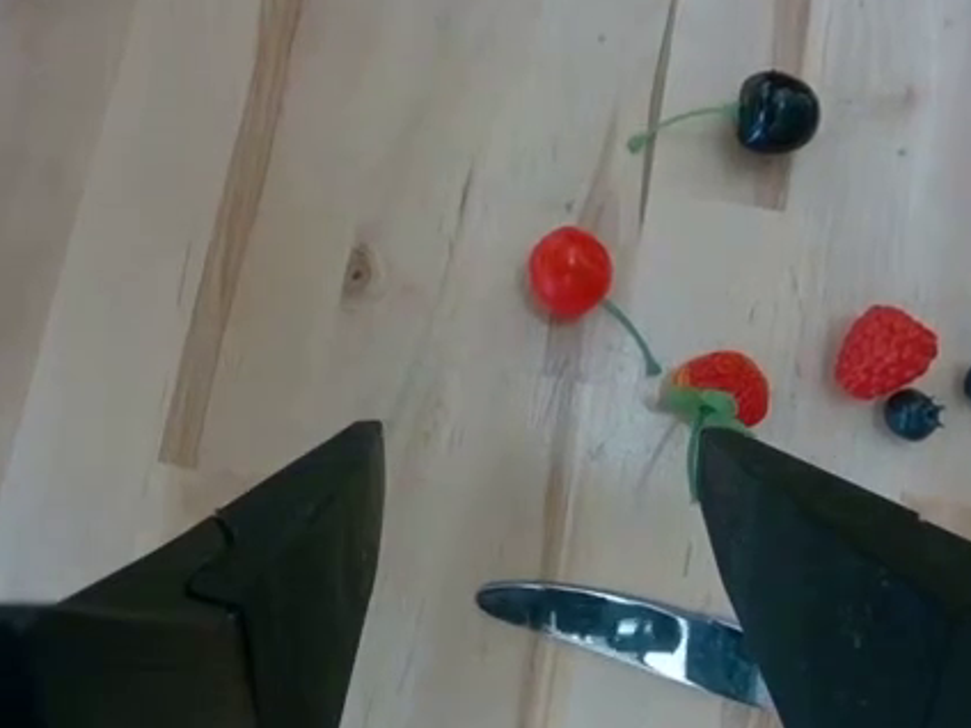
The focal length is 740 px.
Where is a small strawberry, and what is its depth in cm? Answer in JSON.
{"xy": [724, 381], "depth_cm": 20.9}
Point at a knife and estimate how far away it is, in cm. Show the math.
Pixel: (619, 628)
Endpoints: (619, 660), (639, 599)
Span in pixels = √((639 - 619)² + (660 - 599)²) = 64 px
Real span ≈ 1.8 cm
Distance from the camera = focal length × real span / span in pixels = 740 × 1.8 / 64 = 20.8 cm
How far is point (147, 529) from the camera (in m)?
0.21
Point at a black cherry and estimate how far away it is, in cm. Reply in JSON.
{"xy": [777, 113], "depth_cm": 21.8}
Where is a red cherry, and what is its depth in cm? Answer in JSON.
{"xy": [571, 271], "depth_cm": 21.0}
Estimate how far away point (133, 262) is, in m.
0.23
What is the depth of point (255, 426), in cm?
22.0
